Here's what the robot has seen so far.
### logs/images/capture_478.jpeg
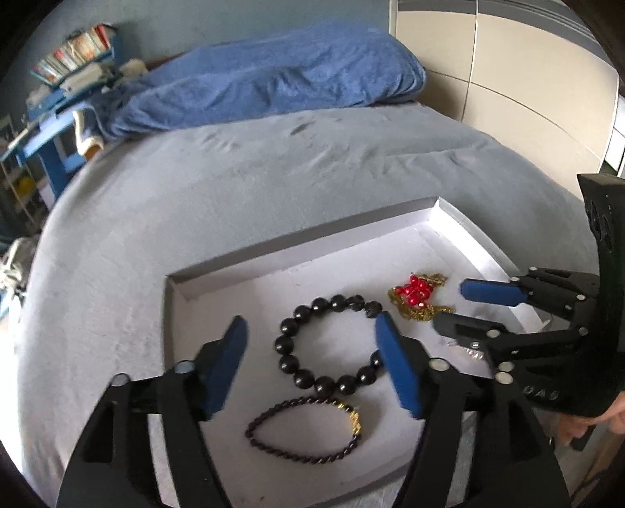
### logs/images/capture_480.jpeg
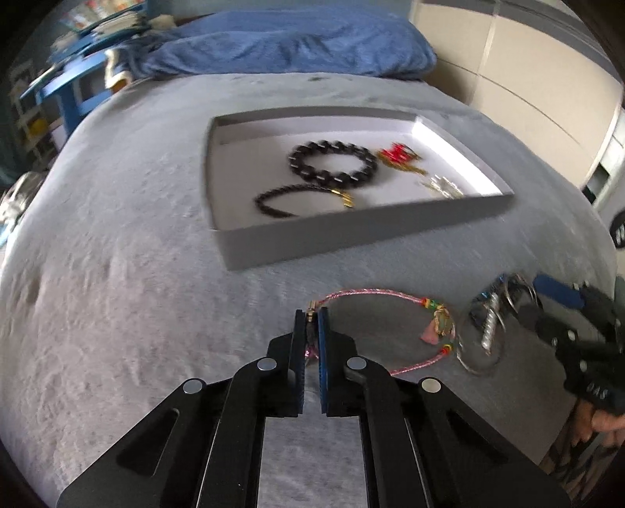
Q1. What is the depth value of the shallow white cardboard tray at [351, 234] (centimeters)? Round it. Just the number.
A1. 15

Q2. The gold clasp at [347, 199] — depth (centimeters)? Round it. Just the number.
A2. 19

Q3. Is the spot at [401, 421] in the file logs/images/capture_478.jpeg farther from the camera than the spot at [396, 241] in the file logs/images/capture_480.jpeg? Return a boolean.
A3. false

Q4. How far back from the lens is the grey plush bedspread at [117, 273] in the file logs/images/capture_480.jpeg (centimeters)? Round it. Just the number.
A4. 13

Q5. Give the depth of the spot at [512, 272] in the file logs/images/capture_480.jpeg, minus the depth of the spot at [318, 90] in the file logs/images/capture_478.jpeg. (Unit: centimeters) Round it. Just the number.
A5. -55

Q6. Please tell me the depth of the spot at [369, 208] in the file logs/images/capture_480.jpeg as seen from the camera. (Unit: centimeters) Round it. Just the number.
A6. 13

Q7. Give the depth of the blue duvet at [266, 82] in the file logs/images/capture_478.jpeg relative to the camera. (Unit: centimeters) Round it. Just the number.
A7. 66

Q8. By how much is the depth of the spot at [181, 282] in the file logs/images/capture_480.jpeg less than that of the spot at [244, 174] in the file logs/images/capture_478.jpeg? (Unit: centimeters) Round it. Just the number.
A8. 22

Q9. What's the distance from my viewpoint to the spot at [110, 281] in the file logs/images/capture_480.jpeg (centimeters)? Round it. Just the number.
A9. 13

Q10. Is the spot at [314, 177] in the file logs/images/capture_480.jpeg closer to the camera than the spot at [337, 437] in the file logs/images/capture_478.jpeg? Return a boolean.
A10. false

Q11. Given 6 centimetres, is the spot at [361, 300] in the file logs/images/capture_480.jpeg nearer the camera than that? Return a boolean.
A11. false

